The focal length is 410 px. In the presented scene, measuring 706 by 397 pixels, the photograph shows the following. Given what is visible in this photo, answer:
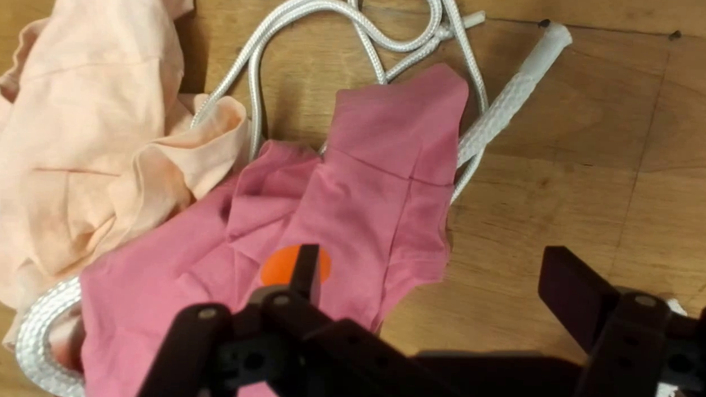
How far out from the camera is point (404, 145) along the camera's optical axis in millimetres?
220

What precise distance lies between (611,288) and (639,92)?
0.543ft

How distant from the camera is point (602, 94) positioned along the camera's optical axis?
0.240m

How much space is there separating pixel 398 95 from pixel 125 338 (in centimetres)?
18.8

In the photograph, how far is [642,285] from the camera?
0.260 m

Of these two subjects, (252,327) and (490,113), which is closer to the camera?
(252,327)

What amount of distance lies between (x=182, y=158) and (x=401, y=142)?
0.374ft

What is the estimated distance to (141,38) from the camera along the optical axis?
9.07 inches

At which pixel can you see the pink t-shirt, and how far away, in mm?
(363, 217), 227 mm

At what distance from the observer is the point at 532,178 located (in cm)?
25.5

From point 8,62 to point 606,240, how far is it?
41.5 centimetres

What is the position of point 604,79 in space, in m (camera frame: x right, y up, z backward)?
(0.144, 0.069, -0.239)

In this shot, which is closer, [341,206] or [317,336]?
[317,336]

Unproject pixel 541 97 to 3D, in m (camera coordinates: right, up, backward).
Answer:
(0.111, 0.060, -0.245)

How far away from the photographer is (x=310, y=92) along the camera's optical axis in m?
0.263

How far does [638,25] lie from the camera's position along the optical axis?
23.1 centimetres

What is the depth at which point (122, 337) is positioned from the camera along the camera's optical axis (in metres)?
0.209

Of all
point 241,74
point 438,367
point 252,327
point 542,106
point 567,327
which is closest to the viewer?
point 438,367
